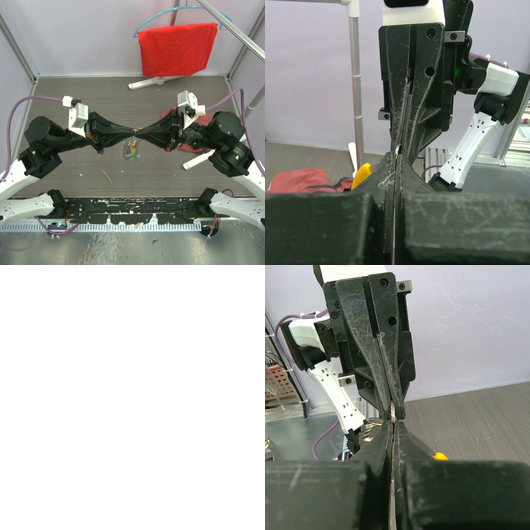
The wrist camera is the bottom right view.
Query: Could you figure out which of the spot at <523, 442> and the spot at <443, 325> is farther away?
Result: The spot at <443, 325>
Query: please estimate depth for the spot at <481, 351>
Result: 0.834 m
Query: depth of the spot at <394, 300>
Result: 0.177 m
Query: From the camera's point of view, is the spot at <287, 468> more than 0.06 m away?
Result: No
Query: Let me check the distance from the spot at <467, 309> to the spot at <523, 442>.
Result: 0.465 m
